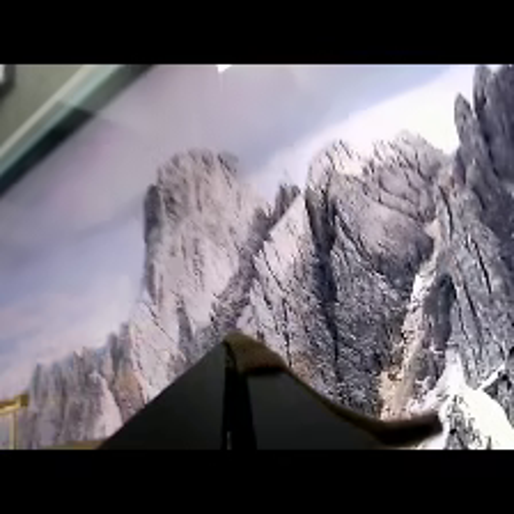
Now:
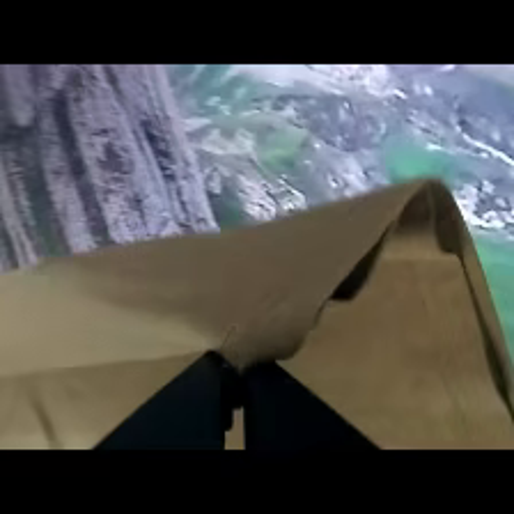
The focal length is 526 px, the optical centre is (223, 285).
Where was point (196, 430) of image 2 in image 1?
on the gripper
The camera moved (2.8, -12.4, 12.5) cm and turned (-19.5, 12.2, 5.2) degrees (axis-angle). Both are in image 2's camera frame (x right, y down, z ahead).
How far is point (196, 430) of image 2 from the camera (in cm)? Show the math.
Same point in image 1: it moves with the camera, so can't triangulate
Estimated depth ≈ 12.8 cm
